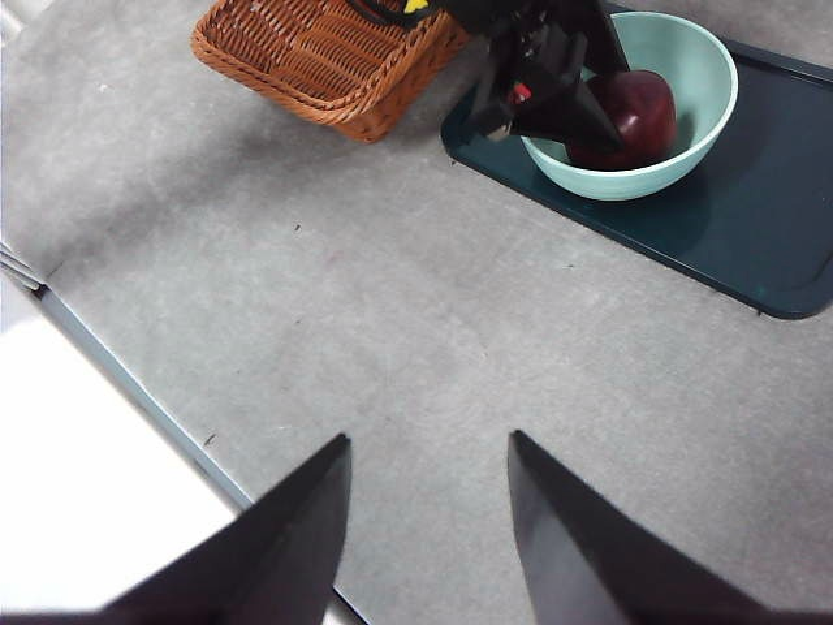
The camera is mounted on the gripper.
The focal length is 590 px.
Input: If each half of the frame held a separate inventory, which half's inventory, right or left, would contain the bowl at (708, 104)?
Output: right
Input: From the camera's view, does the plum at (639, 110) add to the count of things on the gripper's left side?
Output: no
